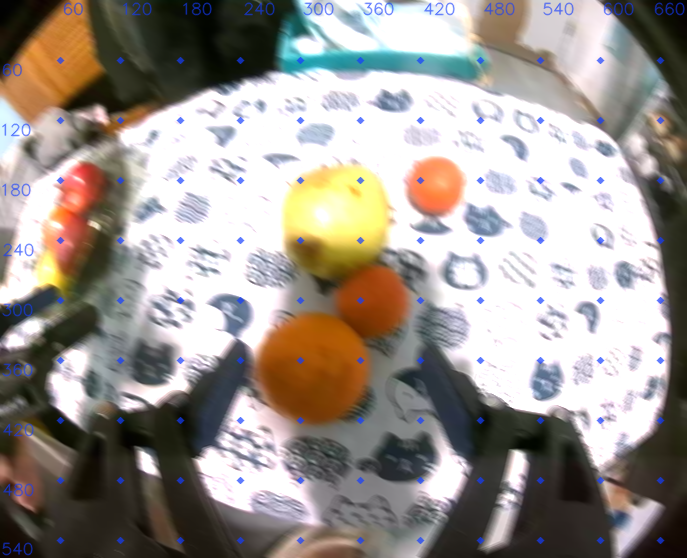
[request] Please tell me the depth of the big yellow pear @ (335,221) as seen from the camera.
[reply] 5.3 in
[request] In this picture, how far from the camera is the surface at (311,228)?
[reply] 5.4 in
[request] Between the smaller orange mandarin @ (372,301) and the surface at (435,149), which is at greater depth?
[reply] The surface at (435,149)
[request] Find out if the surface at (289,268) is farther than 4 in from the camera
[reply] Yes
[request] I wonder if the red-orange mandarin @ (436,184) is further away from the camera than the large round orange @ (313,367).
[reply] Yes
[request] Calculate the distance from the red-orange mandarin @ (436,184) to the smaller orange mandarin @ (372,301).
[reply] 3.8 in
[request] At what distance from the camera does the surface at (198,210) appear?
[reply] 7.9 in
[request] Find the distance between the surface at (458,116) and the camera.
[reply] 8.3 in
